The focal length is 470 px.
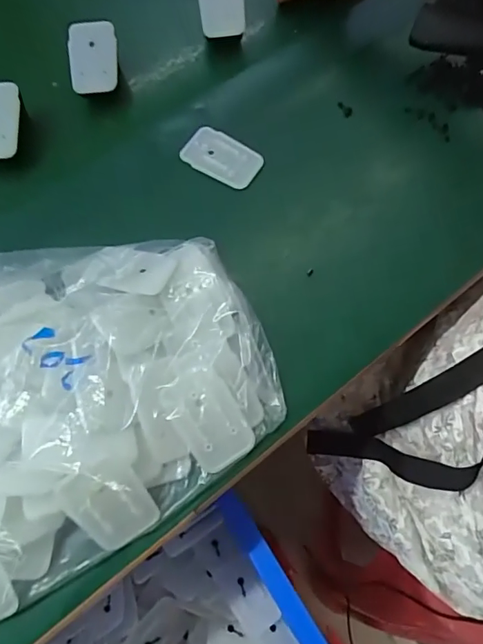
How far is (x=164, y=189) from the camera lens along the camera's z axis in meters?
0.49

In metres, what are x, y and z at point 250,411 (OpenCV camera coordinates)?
(0.007, 0.065, 0.339)

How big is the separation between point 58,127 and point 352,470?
442mm

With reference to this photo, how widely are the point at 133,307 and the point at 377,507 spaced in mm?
291

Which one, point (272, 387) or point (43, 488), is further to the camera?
point (272, 387)

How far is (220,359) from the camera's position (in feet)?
1.10

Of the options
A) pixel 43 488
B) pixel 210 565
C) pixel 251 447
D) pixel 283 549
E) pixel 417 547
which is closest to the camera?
pixel 43 488

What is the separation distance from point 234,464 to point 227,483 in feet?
0.05

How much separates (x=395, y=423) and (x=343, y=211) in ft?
0.78

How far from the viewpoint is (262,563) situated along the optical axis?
401mm

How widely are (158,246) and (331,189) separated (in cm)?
21.2

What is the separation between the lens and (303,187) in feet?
1.63

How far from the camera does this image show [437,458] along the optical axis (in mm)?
375

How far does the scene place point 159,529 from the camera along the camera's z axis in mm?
317

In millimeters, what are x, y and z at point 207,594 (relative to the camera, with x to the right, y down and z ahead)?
(-34, 270, 461)

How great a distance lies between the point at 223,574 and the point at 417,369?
10.95 inches

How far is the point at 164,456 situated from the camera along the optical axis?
317 millimetres

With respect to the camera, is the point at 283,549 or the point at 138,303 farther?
the point at 283,549

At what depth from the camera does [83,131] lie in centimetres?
44.6

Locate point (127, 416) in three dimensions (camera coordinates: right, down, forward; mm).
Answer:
(-77, 64, 316)

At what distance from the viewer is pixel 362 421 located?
438mm

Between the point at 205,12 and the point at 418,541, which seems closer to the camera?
the point at 418,541

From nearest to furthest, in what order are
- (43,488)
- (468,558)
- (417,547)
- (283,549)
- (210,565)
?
(43,488) < (468,558) < (417,547) < (210,565) < (283,549)
